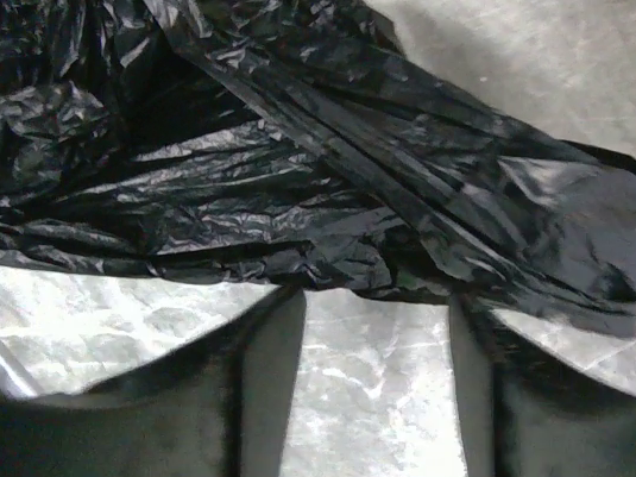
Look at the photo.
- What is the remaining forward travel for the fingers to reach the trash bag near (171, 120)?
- Around 22 millimeters forward.
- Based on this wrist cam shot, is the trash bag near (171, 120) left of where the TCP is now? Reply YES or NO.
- YES.
